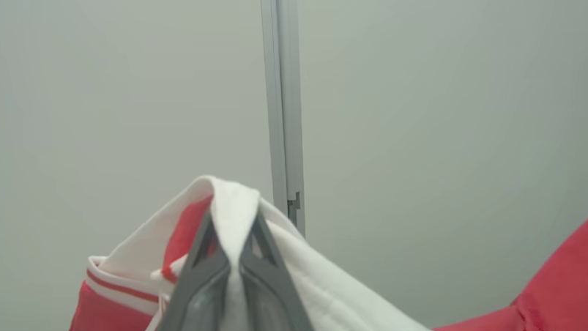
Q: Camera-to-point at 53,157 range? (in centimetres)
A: 49.1 centimetres
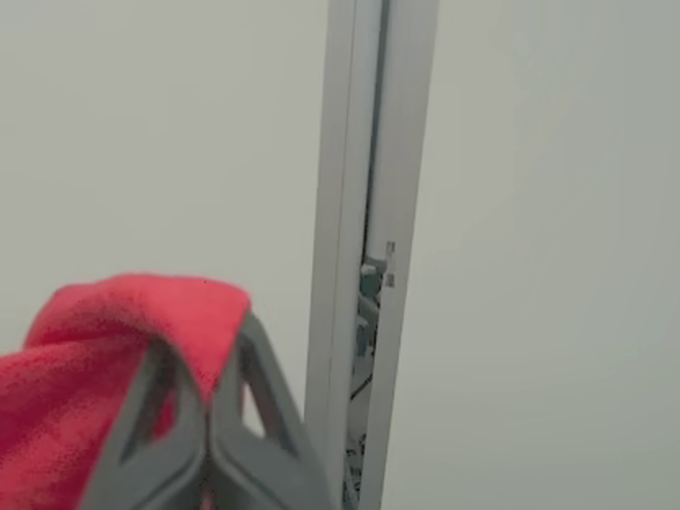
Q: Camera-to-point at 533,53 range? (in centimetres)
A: 55.9 centimetres
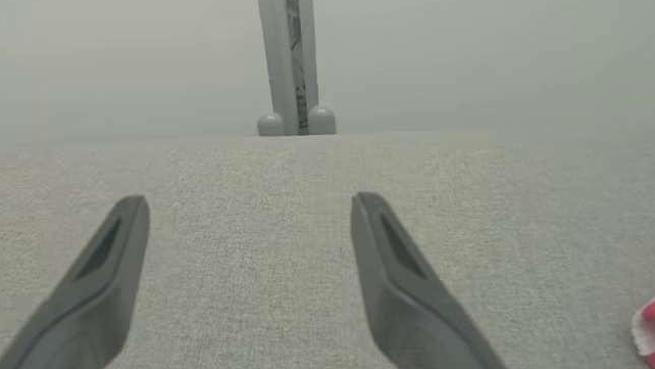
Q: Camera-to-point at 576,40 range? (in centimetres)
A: 67.2 centimetres
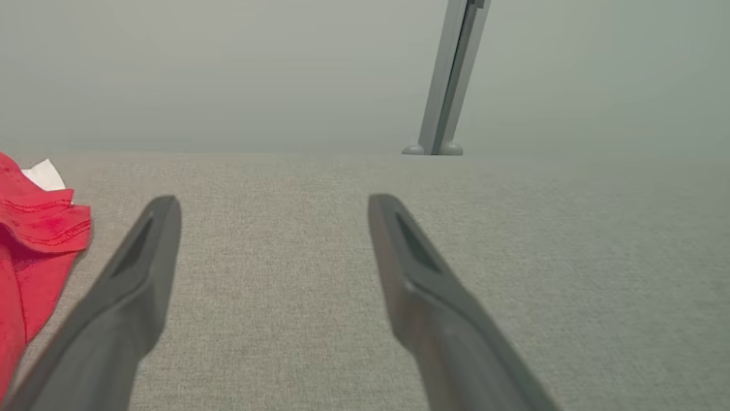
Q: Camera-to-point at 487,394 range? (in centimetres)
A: 6.6 centimetres
